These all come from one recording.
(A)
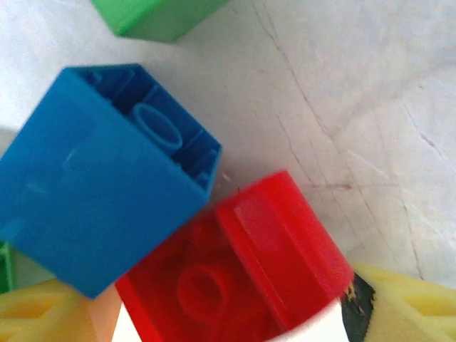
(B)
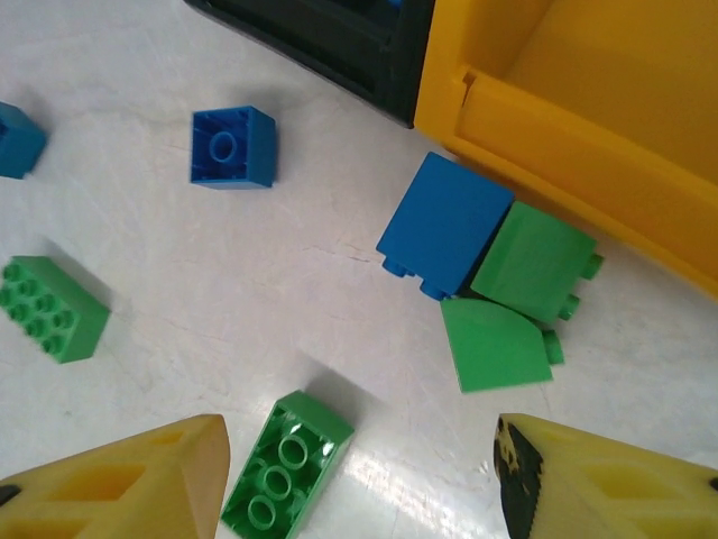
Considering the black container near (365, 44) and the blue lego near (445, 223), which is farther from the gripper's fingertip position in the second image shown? The black container
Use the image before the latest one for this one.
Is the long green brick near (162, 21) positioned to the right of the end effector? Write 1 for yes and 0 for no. 0
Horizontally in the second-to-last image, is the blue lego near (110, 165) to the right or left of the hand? Left
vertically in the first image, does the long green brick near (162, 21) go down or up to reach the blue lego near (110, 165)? Down
